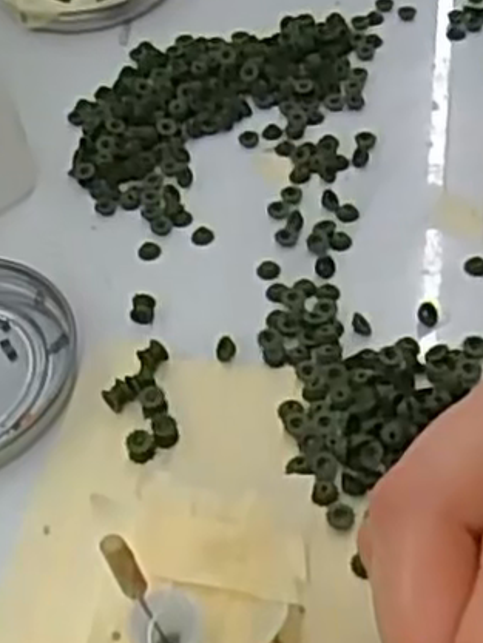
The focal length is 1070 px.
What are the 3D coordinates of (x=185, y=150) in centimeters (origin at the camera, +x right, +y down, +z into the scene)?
(-1.9, -6.0, 37.0)

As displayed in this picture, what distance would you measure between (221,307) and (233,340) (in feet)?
0.046

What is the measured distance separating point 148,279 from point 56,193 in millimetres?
53

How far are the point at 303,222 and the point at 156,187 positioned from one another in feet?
0.176

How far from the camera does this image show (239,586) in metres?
0.230

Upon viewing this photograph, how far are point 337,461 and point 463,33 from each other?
0.653 feet

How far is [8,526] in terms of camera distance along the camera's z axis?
281 mm

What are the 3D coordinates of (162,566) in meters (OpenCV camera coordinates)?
(-0.017, 0.053, 0.234)

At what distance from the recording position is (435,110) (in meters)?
0.376

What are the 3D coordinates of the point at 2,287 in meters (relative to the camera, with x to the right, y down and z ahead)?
(-0.075, -0.011, 0.335)

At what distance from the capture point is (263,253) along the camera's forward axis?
0.338 metres

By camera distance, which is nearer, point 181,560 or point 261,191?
point 181,560

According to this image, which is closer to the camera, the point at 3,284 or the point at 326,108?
the point at 3,284

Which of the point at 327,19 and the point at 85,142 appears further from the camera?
the point at 327,19

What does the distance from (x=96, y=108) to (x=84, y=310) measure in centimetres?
9.7

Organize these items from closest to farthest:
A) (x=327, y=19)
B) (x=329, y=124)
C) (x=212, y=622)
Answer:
(x=212, y=622)
(x=329, y=124)
(x=327, y=19)

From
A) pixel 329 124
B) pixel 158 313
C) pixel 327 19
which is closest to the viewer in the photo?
pixel 158 313

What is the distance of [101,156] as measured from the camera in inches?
14.46

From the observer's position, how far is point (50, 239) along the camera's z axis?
0.343m

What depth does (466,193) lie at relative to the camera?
0.346 metres

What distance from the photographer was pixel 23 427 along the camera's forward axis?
299mm

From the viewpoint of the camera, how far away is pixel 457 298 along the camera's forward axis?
0.320 m

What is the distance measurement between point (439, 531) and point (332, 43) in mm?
265
